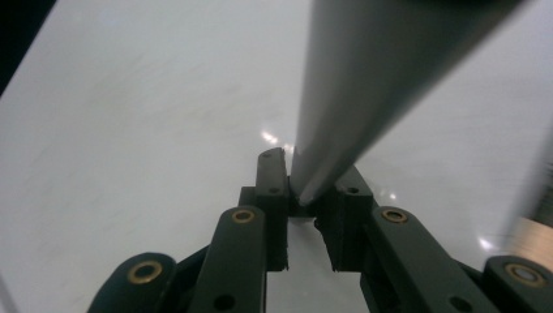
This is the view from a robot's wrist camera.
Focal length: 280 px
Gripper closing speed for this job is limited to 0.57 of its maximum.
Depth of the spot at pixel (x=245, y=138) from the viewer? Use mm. ~143mm.
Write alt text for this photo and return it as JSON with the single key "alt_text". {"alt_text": "Black robot gripper fingers by a blurry grey cylinder, in front of a shiny pale surface."}
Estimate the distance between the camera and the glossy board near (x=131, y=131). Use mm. ~181mm.
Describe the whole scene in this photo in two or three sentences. Black gripper fingers with brass-coloured joints reach in from the bottom of the view. A blurry grey cylinder extends from the top down to the fingertips. Behind them is a pale, glossy surface with a few bright reflections.
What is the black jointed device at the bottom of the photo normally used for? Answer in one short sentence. It is used for gripping and holding objects.
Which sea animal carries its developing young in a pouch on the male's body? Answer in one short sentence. The male seahorse carries its young in a pouch.
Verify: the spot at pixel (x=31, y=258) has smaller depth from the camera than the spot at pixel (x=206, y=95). No.
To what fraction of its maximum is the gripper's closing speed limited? 0.57 of maximum
